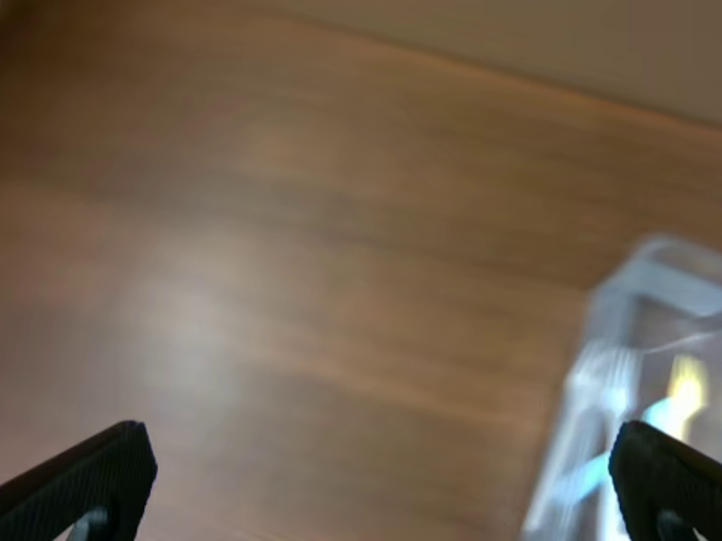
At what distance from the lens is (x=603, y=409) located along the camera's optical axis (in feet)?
1.39

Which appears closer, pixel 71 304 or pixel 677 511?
pixel 677 511

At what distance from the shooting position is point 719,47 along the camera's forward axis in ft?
1.43

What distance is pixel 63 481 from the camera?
0.07 m

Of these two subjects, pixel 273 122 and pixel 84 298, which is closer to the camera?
pixel 84 298

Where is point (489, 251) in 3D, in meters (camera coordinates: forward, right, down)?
(0.478, 0.128, -0.018)

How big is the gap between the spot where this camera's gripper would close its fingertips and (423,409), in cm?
34.8

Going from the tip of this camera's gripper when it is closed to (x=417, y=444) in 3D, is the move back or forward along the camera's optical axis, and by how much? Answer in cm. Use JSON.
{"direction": "forward", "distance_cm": 32.3}

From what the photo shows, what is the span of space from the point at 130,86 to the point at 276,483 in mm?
443

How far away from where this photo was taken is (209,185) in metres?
0.50

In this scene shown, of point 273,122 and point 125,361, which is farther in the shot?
point 273,122

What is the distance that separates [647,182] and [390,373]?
342 mm

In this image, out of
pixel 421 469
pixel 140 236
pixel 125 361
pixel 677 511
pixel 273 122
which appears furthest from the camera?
pixel 273 122

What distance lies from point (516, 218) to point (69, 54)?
526 millimetres

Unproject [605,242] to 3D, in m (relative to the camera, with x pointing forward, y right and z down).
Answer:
(0.480, 0.248, -0.028)

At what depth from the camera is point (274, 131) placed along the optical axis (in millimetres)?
526

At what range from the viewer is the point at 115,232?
488 millimetres

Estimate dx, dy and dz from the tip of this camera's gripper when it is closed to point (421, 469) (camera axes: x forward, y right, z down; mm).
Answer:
(316, 48, 135)

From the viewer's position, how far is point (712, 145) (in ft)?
1.70

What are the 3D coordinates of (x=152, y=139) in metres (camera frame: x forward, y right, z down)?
(0.524, -0.218, -0.138)

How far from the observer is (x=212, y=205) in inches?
19.58

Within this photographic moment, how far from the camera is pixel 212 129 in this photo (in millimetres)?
527

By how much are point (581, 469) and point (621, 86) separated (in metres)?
0.40

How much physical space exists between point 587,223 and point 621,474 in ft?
1.46

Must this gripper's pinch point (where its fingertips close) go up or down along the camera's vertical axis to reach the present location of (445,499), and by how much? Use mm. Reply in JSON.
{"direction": "down", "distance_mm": 158}

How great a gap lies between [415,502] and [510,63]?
1.498ft

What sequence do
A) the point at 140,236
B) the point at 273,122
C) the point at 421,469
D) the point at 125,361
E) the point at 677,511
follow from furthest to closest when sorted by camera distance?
the point at 273,122, the point at 140,236, the point at 125,361, the point at 421,469, the point at 677,511
